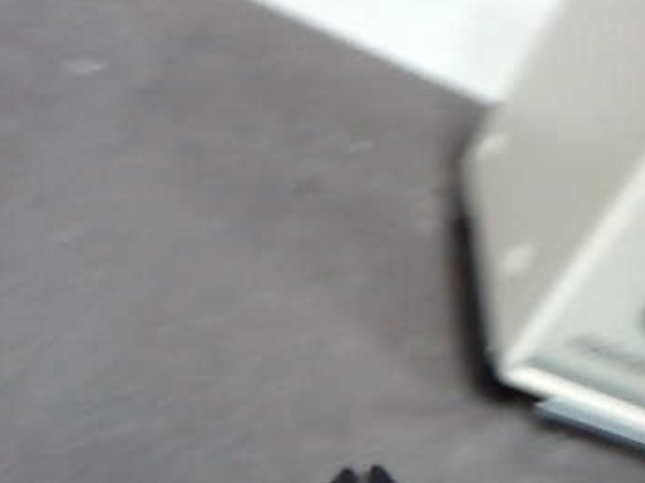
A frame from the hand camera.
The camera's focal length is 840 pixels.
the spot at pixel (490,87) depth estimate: 73 cm
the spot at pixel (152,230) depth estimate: 39 cm
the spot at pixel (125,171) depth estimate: 42 cm
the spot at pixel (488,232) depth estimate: 42 cm
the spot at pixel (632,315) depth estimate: 33 cm
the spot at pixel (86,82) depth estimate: 48 cm
